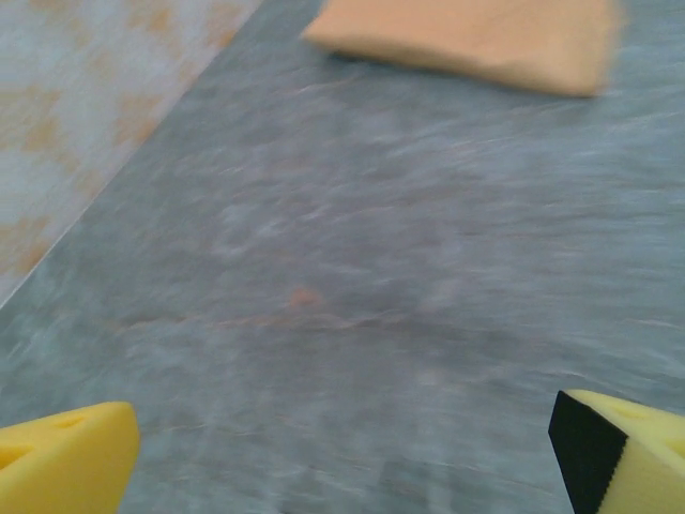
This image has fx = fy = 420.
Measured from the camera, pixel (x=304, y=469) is 8 in away.
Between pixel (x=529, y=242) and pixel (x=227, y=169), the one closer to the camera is pixel (x=529, y=242).
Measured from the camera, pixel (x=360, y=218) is 10 in away.
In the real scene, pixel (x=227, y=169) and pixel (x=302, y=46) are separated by 5 in, point to point.
